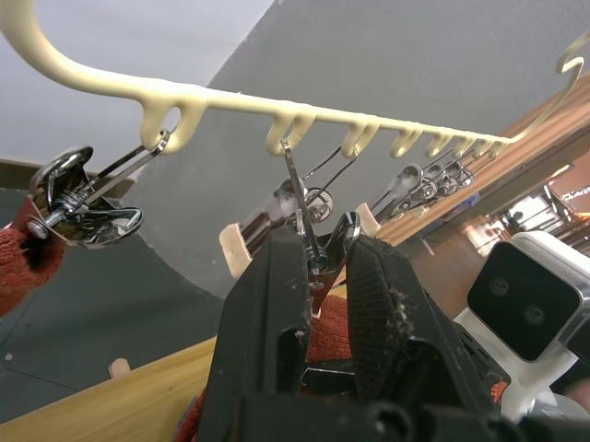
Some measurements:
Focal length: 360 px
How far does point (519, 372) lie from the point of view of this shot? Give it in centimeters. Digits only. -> 15
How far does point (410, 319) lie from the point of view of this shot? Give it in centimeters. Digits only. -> 7
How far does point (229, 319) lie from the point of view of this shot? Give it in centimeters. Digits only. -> 7
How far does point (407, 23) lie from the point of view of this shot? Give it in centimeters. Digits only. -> 60
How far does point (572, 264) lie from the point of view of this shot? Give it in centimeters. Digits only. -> 14
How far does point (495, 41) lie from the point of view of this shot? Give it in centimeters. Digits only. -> 55
